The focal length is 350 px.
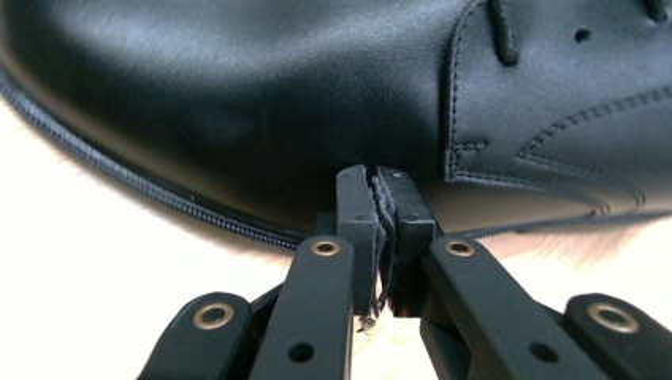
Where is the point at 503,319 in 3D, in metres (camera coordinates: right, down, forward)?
(0.026, 0.020, 0.054)

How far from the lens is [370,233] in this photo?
3.09 inches

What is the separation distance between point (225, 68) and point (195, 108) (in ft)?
0.047

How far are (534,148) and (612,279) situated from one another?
0.120 m

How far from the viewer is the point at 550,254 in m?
0.167

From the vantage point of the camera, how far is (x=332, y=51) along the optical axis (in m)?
0.096

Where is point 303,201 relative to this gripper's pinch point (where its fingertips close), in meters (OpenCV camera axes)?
(-0.021, 0.002, 0.005)

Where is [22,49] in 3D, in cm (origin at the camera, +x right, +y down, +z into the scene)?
(-9.0, -4.1, 9.9)

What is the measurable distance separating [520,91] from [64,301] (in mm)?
155

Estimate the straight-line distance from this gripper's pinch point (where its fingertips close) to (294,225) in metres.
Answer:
0.029

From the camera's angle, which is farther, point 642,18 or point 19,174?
point 19,174

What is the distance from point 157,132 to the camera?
10.1 cm

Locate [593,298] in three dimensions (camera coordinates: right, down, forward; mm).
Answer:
(46, 19, 61)

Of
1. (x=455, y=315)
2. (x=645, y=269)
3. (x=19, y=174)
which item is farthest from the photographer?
(x=645, y=269)

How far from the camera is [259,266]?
0.401 feet

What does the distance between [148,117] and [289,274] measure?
6.8 cm

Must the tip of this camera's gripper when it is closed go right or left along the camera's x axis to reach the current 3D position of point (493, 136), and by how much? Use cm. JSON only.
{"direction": "right", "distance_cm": 3.7}

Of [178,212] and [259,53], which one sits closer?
[259,53]

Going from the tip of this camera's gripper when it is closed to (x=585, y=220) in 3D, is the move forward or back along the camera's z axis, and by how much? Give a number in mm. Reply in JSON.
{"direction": "forward", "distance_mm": 43}

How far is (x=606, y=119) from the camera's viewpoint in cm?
10.2

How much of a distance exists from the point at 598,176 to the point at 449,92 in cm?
7.9

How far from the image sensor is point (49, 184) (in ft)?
0.384

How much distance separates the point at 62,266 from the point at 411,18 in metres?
0.133

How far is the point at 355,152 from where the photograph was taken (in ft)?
0.346

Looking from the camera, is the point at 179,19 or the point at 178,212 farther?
the point at 178,212

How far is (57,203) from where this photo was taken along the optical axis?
116 millimetres

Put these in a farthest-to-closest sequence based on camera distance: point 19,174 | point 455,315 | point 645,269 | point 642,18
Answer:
1. point 645,269
2. point 19,174
3. point 642,18
4. point 455,315
